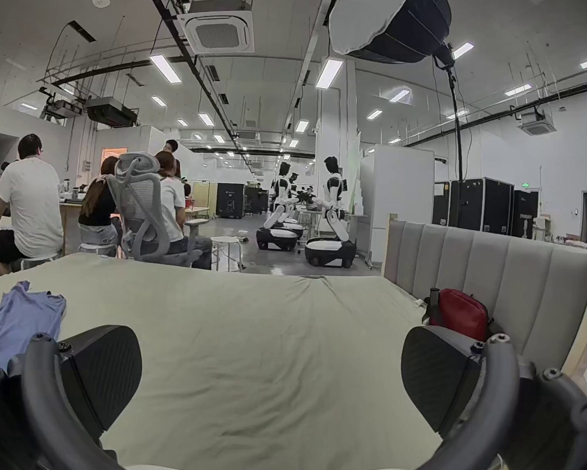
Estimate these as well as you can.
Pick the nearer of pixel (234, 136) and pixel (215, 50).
Pixel (215, 50)
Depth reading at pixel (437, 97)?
6.11 meters
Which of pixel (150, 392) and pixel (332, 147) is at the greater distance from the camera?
Pixel (332, 147)
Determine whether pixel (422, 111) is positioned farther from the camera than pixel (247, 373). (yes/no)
Yes
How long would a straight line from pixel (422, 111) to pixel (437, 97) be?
0.78 meters
